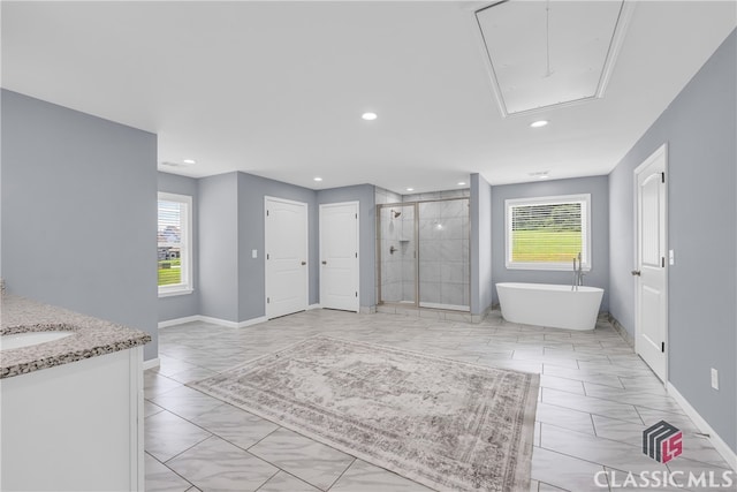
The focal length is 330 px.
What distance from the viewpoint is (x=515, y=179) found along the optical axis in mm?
5793

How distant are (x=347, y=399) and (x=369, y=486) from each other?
960 millimetres

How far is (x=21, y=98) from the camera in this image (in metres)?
2.58

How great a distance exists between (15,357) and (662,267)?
13.5 ft

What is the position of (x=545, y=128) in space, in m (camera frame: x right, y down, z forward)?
(1.77, -1.17, 3.33)

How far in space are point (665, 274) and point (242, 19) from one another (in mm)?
3657

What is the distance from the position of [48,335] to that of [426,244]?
245 inches

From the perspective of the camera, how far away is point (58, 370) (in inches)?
39.9

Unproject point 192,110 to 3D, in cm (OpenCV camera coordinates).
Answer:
(-151, -117, 287)

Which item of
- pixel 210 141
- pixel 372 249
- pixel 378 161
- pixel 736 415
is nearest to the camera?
pixel 736 415

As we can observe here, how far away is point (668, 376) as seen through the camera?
2.78 meters

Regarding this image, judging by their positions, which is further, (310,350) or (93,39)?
(310,350)

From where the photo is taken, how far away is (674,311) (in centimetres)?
270

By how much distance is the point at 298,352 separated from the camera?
3861 mm

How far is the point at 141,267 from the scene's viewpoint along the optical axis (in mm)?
3332

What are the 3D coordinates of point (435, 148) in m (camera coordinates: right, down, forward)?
(0.81, -1.17, 4.00)

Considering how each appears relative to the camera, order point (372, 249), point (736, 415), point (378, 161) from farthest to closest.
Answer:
1. point (372, 249)
2. point (378, 161)
3. point (736, 415)

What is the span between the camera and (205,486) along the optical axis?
1714 millimetres

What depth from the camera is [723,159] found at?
1.96 meters

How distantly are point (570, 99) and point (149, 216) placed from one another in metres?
4.03

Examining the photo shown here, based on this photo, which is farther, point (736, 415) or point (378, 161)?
point (378, 161)

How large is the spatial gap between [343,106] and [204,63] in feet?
3.51

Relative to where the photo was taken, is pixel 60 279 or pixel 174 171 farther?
pixel 174 171
